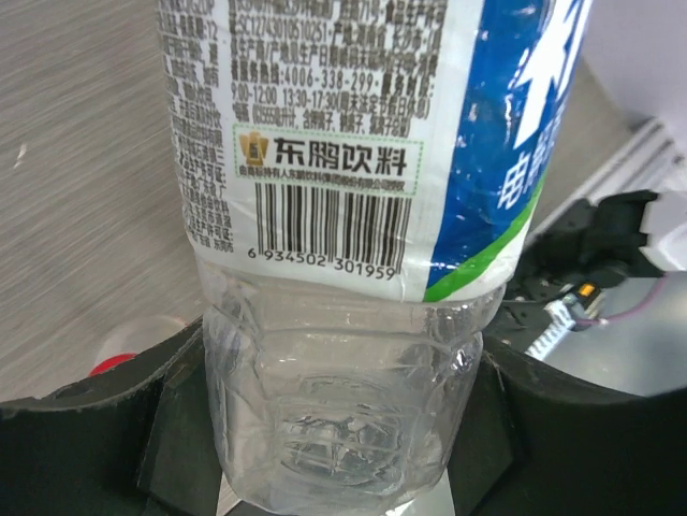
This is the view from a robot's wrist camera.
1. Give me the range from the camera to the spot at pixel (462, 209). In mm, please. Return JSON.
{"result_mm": 63}
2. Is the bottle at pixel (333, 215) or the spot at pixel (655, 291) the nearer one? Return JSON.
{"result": "bottle at pixel (333, 215)"}
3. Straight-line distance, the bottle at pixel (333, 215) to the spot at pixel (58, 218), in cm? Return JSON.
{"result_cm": 40.4}
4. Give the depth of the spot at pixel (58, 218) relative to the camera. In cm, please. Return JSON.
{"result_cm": 37.7}
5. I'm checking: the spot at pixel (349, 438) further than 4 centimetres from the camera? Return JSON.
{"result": true}
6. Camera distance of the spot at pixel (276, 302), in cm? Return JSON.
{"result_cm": 7.9}
